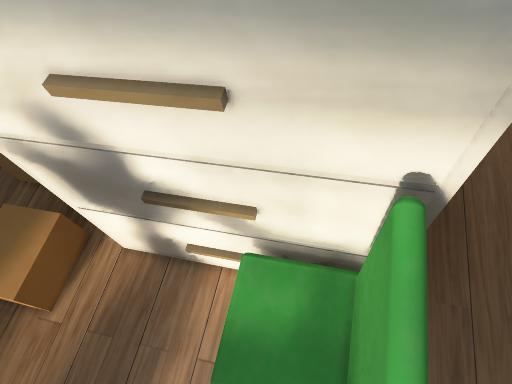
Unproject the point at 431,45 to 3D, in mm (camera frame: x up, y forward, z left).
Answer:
(189, 437, -226)

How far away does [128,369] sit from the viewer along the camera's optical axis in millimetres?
1500

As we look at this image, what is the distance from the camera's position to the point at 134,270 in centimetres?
172.7

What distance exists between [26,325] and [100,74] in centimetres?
157.8

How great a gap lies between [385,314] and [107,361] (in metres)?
1.425

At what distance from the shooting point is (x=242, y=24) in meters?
0.472

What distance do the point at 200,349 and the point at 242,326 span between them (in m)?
0.547

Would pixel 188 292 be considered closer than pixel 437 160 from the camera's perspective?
No

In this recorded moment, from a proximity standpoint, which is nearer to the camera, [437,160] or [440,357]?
[437,160]

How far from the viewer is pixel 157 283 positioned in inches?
66.09

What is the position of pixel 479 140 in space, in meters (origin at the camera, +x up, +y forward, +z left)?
(0.086, 0.569, -0.374)

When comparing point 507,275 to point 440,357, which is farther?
point 507,275

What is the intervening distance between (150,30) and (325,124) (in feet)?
1.068

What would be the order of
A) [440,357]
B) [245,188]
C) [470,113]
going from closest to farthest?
[470,113], [245,188], [440,357]

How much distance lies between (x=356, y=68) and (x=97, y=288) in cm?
167.0

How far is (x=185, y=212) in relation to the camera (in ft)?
3.746

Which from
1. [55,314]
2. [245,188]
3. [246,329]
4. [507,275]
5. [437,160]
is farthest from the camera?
[55,314]

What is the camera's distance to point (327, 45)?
471 mm

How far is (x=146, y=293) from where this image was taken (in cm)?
166.0

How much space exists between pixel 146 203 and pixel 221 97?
2.244 ft

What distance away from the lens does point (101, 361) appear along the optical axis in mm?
1530

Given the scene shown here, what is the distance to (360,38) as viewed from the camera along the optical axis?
1.479ft

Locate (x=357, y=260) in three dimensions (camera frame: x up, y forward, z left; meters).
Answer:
(-0.237, 1.174, -0.351)
